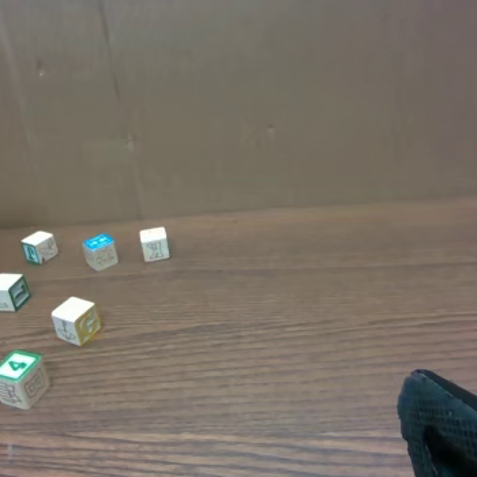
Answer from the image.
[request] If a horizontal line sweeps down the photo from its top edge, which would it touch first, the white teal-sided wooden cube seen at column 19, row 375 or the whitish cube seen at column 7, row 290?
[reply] the whitish cube
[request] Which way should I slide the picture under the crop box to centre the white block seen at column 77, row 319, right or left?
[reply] right
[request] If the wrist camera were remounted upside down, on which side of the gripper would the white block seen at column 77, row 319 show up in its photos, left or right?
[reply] right
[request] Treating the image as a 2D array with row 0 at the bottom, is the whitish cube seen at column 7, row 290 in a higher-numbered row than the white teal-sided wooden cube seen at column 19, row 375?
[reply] yes
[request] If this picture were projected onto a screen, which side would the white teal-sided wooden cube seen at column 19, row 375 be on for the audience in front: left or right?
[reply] left
